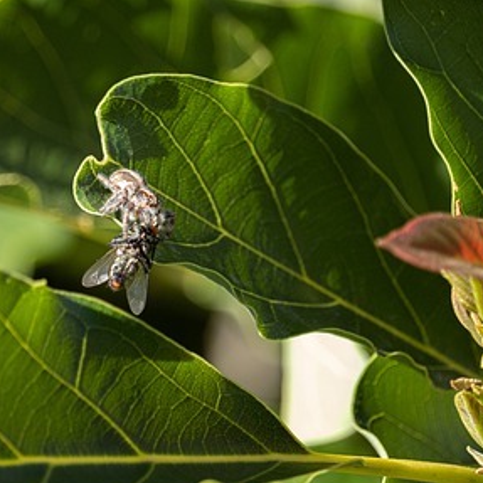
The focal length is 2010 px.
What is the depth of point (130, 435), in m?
0.263
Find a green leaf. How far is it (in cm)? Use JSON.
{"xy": [113, 32], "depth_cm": 35.6}
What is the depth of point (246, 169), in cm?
27.6
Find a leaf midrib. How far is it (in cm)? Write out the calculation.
Pixel: (283, 266)
Edges: (128, 98), (472, 374)
Apparent size = sqrt((472 - 128)^2 + (374 - 98)^2) = 441 px
True size ≈ 6.1 cm
Distance from the camera = focal length * true size / apparent size = 2010 * 6.1 / 441 = 27.8 cm
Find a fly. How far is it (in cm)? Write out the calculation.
Pixel: (132, 238)
Edges: (130, 308), (135, 172)
Apparent size = sqrt((135 - 130)^2 + (308 - 172)^2) = 136 px
True size ≈ 1.8 cm
Distance from the camera = focal length * true size / apparent size = 2010 * 1.8 / 136 = 26.6 cm
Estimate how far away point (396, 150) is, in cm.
33.7
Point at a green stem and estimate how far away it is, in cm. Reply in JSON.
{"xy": [426, 475], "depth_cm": 25.5}
